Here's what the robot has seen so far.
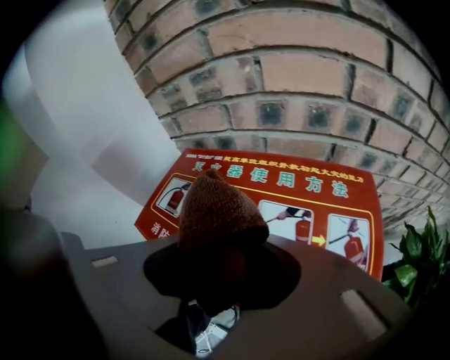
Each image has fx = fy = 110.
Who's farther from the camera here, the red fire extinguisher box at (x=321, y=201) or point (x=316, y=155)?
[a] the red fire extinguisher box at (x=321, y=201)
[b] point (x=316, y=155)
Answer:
b
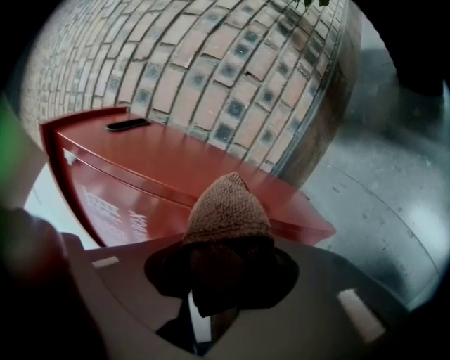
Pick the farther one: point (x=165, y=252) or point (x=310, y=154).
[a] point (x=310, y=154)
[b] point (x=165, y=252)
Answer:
a
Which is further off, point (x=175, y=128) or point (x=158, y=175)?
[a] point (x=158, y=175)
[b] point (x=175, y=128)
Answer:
b
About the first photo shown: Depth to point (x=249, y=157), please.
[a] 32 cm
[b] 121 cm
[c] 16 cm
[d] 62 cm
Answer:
c
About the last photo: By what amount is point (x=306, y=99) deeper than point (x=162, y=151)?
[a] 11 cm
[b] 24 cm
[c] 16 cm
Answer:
a
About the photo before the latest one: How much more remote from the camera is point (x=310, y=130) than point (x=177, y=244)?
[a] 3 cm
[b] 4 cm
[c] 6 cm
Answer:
c
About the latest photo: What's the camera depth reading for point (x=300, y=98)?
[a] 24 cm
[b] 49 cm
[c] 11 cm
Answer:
a
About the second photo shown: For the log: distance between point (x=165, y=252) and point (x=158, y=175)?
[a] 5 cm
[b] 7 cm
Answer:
b
